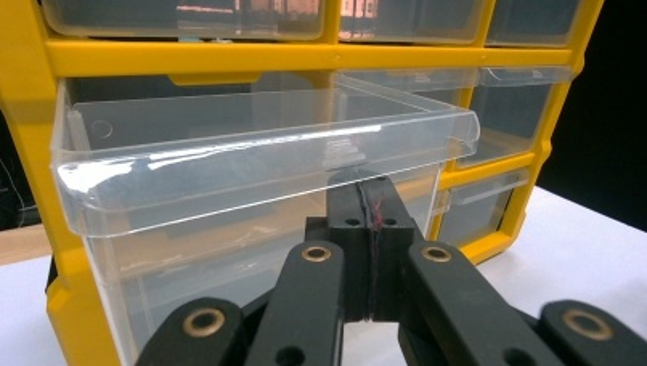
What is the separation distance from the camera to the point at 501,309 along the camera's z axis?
58 mm

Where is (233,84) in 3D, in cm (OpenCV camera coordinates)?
(-4.1, -4.5, 15.7)

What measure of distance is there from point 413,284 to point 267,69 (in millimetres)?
122

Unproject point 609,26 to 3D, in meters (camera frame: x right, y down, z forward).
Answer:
(0.843, -0.462, 1.026)

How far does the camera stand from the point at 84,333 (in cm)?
15.7

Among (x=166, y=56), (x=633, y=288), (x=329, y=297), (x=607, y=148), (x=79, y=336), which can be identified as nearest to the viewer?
(x=329, y=297)

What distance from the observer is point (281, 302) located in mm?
60

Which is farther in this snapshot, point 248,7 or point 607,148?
point 607,148

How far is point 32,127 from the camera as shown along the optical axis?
0.392 ft

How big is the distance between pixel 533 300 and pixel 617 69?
1.082 meters

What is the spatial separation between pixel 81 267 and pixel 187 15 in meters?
0.115

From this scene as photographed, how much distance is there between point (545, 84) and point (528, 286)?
0.634 ft

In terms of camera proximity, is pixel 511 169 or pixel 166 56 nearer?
pixel 166 56

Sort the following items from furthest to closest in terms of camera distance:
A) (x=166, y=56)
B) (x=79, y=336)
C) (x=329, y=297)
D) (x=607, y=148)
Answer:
(x=607, y=148) → (x=79, y=336) → (x=166, y=56) → (x=329, y=297)

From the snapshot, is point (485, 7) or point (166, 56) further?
point (485, 7)

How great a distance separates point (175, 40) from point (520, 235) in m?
0.431

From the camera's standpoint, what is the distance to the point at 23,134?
0.119m

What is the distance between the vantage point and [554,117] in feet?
1.052

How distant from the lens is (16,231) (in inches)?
15.31

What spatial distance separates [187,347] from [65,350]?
15.4 cm

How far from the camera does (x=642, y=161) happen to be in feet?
3.431

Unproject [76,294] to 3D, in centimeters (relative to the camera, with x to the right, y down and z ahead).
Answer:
(-10.7, 4.8, 14.8)

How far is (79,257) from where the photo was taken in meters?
0.145
